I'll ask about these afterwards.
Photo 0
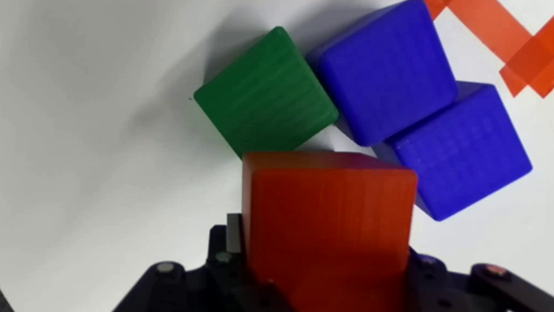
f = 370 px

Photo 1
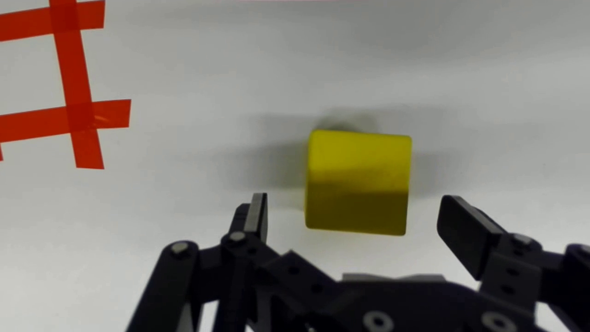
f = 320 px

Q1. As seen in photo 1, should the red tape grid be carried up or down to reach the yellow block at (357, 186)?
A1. down

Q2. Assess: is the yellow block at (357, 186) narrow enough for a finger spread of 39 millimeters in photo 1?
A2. no

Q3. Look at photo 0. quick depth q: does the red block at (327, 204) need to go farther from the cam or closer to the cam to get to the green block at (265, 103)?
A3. farther

